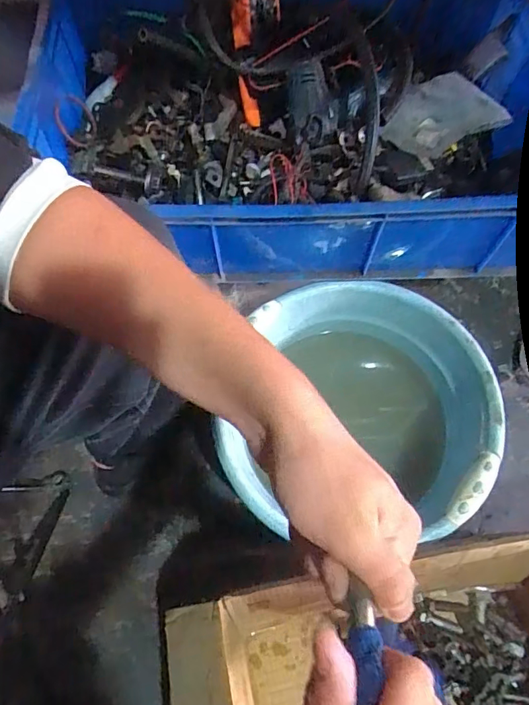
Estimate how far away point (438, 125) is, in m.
0.577
